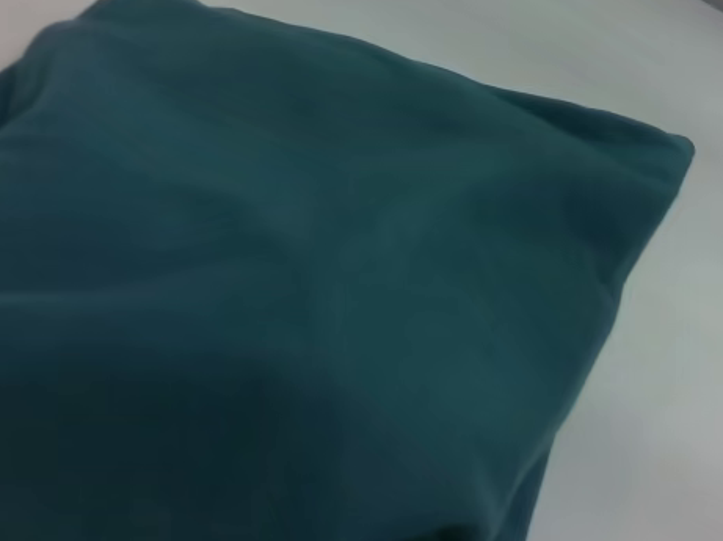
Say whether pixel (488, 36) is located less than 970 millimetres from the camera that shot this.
Yes.
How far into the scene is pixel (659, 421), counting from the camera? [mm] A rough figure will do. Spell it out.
Three hundred thirty-five millimetres.
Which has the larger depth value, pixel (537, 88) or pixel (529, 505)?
Pixel (537, 88).
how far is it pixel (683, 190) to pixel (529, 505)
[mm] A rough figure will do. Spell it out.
Two hundred thirty-two millimetres.
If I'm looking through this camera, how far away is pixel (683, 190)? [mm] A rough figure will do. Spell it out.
Four hundred sixty millimetres.
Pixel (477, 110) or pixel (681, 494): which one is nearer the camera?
Pixel (681, 494).
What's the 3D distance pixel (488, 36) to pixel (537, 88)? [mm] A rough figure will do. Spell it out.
Forty-four millimetres.
